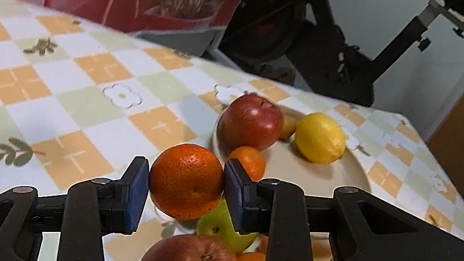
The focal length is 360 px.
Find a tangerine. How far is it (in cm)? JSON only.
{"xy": [187, 173], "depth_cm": 14.4}
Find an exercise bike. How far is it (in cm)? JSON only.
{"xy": [269, 25], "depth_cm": 142.8}
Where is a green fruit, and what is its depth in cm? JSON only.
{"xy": [216, 223], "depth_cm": 24.5}
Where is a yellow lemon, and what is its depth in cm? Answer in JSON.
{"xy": [319, 139], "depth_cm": 37.1}
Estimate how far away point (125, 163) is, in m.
0.309
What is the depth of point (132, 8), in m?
1.068
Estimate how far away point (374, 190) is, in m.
0.396
